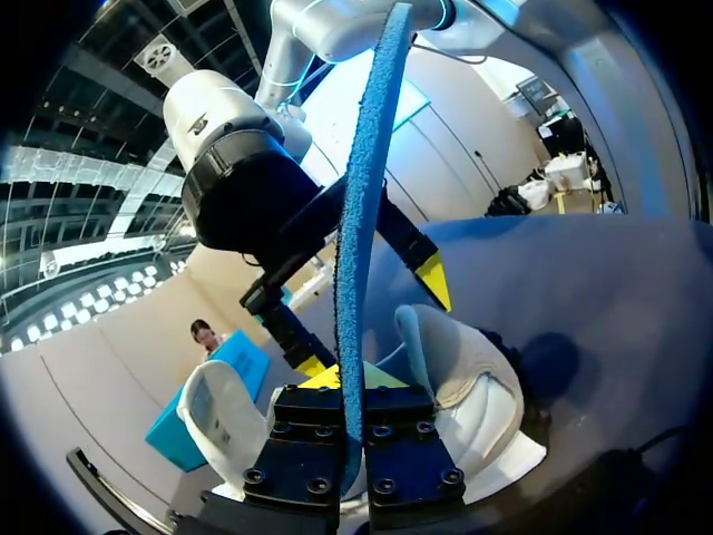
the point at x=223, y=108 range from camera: 138mm
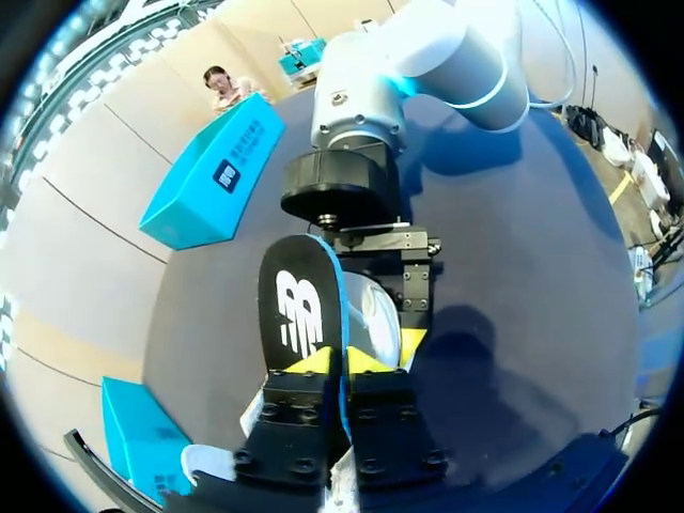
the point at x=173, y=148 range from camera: 1438mm
